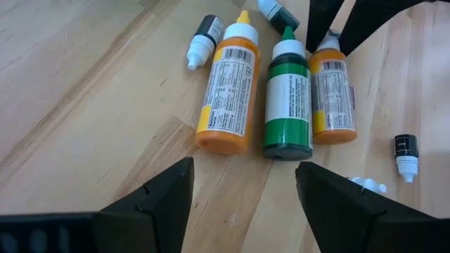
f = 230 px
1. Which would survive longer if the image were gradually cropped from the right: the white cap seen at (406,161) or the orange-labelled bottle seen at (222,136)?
the orange-labelled bottle
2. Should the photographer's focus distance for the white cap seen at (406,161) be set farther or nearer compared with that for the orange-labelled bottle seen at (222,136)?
farther
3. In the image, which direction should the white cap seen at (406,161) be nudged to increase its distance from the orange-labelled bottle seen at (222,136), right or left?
right
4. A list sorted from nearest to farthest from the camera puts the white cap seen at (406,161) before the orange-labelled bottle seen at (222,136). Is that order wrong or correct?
wrong
